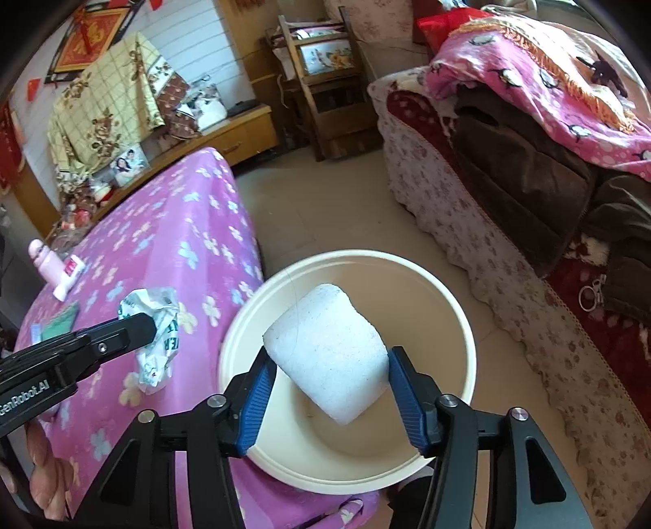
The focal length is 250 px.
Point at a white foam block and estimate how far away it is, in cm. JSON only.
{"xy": [322, 342], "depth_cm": 10.4}
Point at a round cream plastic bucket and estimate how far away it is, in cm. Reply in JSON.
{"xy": [301, 447], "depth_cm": 24.4}
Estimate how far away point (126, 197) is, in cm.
113.0
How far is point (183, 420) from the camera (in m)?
0.07
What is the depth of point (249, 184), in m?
1.34
